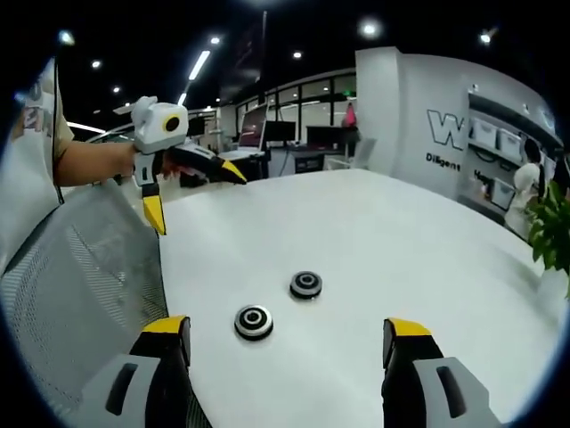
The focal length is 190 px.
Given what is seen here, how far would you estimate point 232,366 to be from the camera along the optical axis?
147 millimetres

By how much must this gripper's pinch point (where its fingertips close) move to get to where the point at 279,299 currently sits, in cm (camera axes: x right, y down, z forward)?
(-1.5, 3.4, 10.9)

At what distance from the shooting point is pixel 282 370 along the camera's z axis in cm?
14.7

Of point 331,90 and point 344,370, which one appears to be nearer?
point 344,370

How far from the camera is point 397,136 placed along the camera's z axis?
1.642 metres

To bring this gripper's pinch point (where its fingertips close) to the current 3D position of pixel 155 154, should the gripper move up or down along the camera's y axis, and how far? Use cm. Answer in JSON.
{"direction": "up", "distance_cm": 16.4}

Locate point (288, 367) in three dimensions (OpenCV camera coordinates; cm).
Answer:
(0.0, 14.2, 14.9)

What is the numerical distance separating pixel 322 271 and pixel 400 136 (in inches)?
81.52

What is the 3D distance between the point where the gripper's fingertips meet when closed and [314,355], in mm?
86

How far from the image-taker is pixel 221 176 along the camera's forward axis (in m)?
0.259

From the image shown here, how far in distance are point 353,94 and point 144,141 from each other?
3258 mm

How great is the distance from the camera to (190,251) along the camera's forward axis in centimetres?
31.9

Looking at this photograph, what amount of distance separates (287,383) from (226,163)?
0.957 ft

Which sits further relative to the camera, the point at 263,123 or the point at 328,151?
the point at 328,151

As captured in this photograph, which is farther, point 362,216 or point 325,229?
point 362,216

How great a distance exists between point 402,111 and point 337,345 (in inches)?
88.98

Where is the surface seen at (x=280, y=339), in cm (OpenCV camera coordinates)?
(-0.7, 12.5, 18.1)

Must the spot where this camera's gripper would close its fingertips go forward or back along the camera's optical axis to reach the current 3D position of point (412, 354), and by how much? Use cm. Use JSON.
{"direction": "back", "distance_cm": 6.8}

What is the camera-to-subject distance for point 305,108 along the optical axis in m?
3.122

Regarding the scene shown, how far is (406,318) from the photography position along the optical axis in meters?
0.191

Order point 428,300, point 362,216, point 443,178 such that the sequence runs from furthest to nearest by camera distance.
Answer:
point 443,178 > point 362,216 > point 428,300

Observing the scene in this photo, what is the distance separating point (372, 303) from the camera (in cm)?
22.2

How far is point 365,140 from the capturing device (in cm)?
193.4

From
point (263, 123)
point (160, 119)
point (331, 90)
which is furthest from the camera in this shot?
point (331, 90)

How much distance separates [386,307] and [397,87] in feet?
7.560

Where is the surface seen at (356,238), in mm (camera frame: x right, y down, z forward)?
(143, 26, 371)

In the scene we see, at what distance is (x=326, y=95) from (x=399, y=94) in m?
1.673
